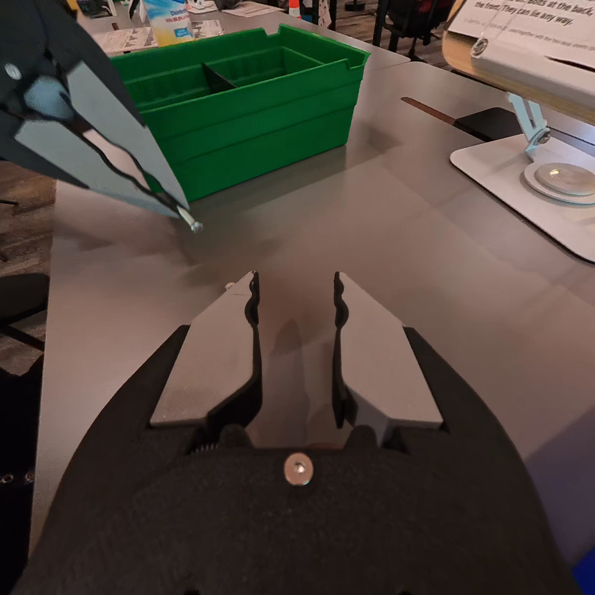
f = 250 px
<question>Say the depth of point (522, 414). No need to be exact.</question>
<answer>17 cm</answer>
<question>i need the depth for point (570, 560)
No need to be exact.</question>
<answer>13 cm</answer>
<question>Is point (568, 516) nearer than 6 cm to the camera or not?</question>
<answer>no</answer>
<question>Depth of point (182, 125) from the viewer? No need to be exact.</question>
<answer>25 cm</answer>
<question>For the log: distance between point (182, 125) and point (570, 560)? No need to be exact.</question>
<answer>42 cm</answer>
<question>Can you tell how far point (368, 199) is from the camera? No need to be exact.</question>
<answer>31 cm</answer>
